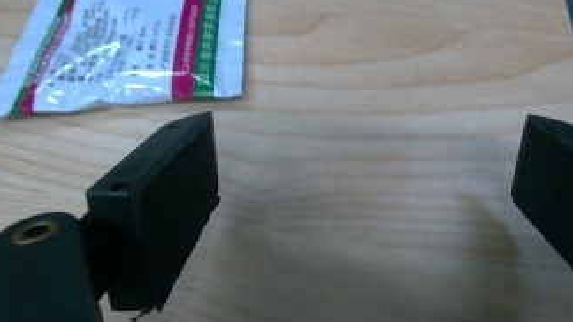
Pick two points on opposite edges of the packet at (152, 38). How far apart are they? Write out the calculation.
Actual span ≈ 8.2 cm
Edges: (14, 49), (242, 31)
Span in pixels = √((242 − 14)² + (49 − 31)²) = 229 px
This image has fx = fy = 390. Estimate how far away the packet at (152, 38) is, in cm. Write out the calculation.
Depth = focal length × actual span ÷ span in pixels = 390 × 8.2 ÷ 229 = 14.0 cm
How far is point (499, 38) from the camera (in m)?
0.143
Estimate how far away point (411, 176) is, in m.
0.115
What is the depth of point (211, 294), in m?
0.098
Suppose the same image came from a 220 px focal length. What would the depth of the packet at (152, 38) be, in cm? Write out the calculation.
Depth = focal length × actual span ÷ span in pixels = 220 × 8.2 ÷ 229 = 7.9 cm
